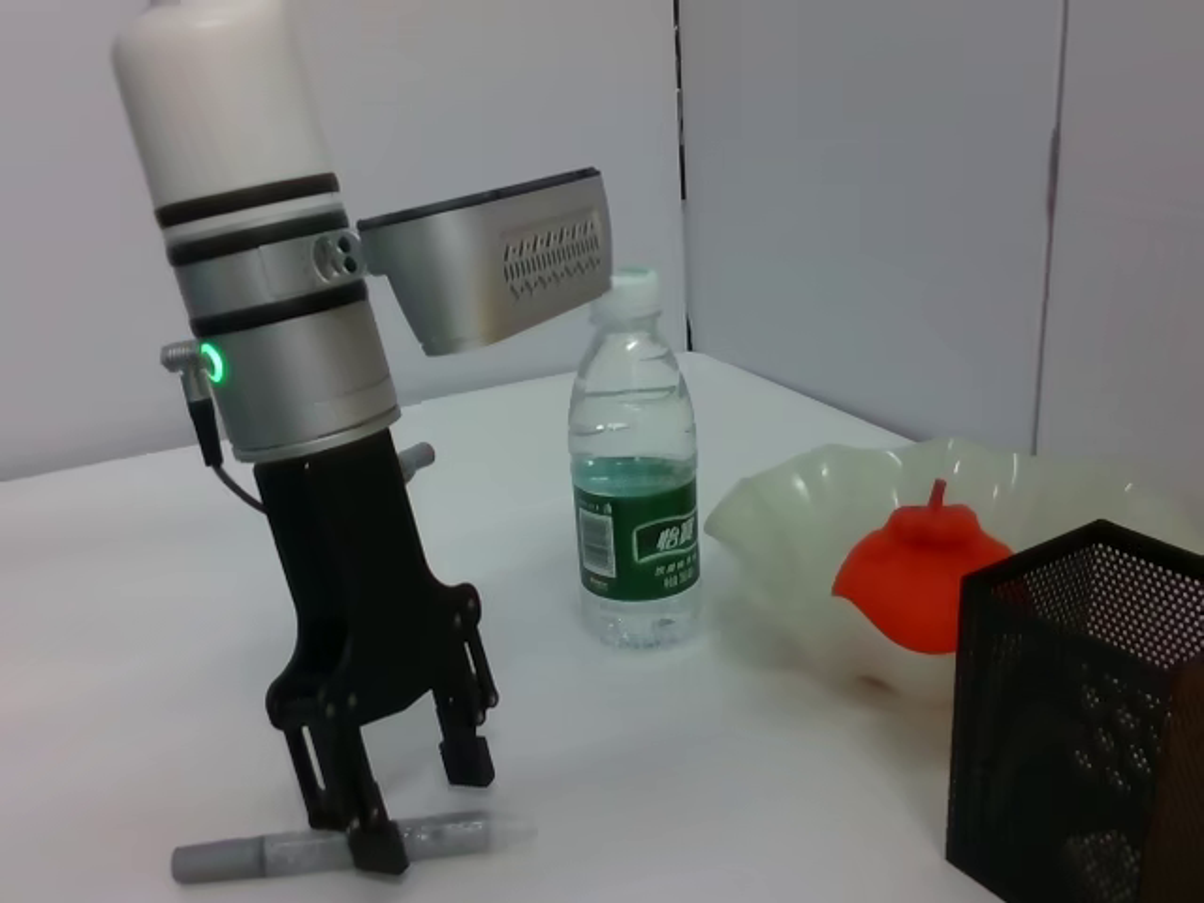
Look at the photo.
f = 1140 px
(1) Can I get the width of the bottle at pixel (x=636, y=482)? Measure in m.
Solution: 0.059 m
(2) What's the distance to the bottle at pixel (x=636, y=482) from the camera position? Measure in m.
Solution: 0.515 m
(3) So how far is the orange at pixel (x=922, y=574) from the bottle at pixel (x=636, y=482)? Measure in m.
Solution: 0.130 m
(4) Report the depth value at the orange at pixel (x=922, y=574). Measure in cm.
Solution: 48.9 cm
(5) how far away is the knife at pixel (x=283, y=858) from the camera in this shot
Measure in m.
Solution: 0.407 m
